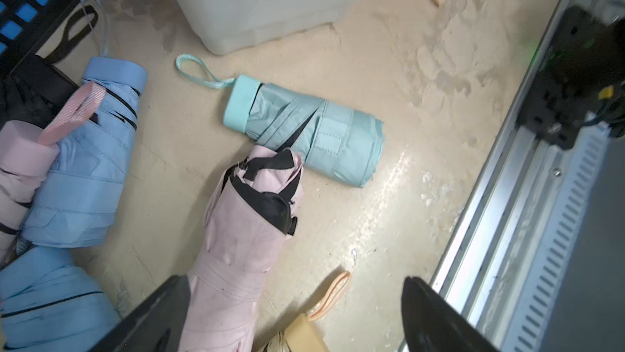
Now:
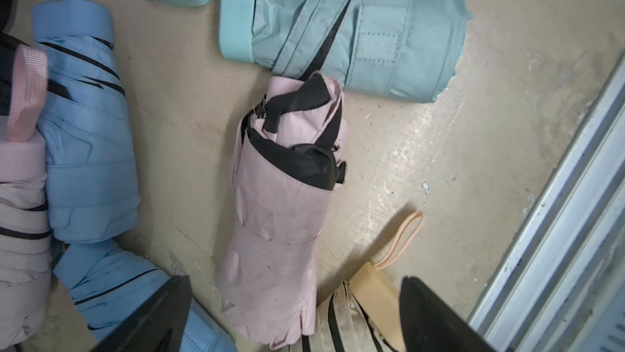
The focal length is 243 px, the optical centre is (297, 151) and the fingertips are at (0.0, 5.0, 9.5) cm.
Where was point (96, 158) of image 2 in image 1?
[98, 173]
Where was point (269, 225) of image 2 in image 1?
[232, 251]
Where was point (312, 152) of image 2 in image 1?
[275, 199]
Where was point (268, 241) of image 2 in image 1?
[228, 265]
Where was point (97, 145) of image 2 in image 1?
[103, 163]
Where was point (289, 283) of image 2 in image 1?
[236, 308]
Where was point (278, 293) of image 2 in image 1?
[225, 316]
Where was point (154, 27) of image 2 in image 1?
[175, 91]
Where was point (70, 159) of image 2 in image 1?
[76, 169]
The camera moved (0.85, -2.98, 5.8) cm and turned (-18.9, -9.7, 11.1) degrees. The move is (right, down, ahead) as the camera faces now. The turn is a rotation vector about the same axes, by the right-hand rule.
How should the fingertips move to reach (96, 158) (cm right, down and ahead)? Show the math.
In image 1: (98, 173)
Lens distortion: small
Without the rotation = (98, 173) rotated by (18.9, 9.7, -11.1) degrees = (158, 125)
Disparity in x = 158 - 96 = 62 px
Pixels from centre = 158 - 297 = -139 px
Depth = (focal length * move right - pixels from centre * move ahead) / disparity = (243 * 0.85 - (-139) * 5.8) / 62 = (206.55 - (-806.2)) / 62 = 1012.75 / 62 = 16.3 cm
Right of the camera = (x - centre x) * depth / focal length = (96 - 297) * 16.3 / 243 = -13.5 cm
Down from the camera = (y - centre y) * depth / focal length = (158 - 151) * 16.3 / 243 = 0.5 cm
From the fingertips = (right, down, depth) - fingertips = (-13.5, 0.5, 16.3) - (0.0, 5.0, 9.5) = (-13.5, -4.5, 6.8) cm
Between the fingers? no
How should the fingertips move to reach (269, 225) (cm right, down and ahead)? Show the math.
In image 1: (232, 251)
Lens distortion: small
Without the rotation = (232, 251) rotated by (18.9, 9.7, -11.1) degrees = (289, 170)
Disparity in y = 170 - 225 = -55 px
Pixels from centre = 170 - 151 = 19 px
Depth = (focal length * move down - pixels from centre * move ahead) / disparity = (243 * (-2.98) - 19 * 5.8) / (-55) = (-724.14 - 110.2) / (-55) = -834.34 / (-55) = 15.2 cm
Right of the camera: about -1.7 cm
Down from the camera: about 4.3 cm
From the fingertips = (right, down, depth) - fingertips = (-1.7, 4.3, 15.2) - (0.0, 5.0, 9.5) = (-1.7, -0.7, 5.7) cm
Between the fingers? no
